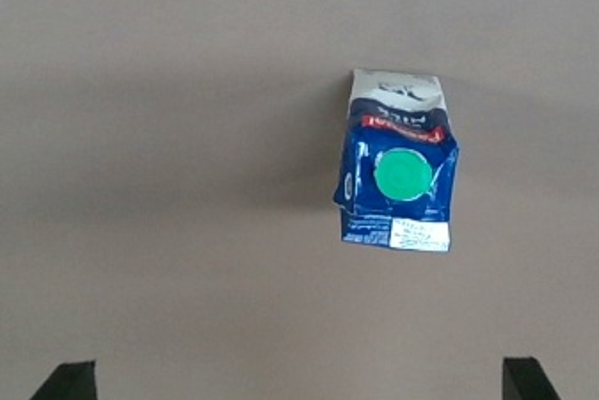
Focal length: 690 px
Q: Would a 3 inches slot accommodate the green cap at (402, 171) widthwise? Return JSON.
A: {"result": true}
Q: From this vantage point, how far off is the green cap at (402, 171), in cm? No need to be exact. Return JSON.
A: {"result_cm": 43}
